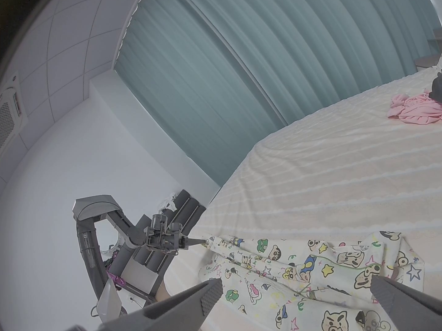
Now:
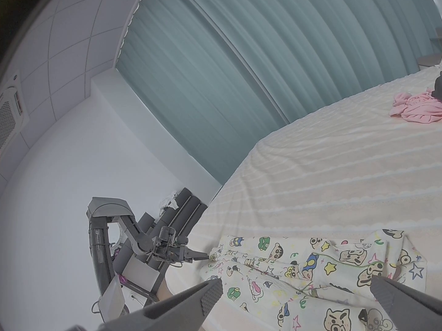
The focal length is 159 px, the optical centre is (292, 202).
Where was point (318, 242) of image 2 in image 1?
[316, 244]
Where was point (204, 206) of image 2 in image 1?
[203, 208]
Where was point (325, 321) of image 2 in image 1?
[323, 323]
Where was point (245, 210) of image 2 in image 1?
[243, 212]
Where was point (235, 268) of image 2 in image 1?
[233, 270]
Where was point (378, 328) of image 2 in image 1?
[376, 329]
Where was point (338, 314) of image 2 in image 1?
[335, 317]
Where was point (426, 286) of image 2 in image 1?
[423, 287]
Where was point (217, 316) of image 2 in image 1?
[216, 318]
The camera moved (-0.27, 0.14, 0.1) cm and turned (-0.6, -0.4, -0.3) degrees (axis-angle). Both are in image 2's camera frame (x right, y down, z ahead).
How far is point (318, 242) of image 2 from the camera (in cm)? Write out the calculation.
Match in image 1: (316, 244)
Lens distortion: small
With the camera's turn undone = (316, 244) rotated by (0.6, 0.4, 0.3) degrees = (317, 242)
Shift in x = 317 - 318 = -1 px, too small to triangulate
Estimated depth ≈ 33.5 cm
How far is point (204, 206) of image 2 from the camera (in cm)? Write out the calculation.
Match in image 1: (203, 208)
Lens distortion: too large to triangulate
Estimated depth ≈ 228.7 cm
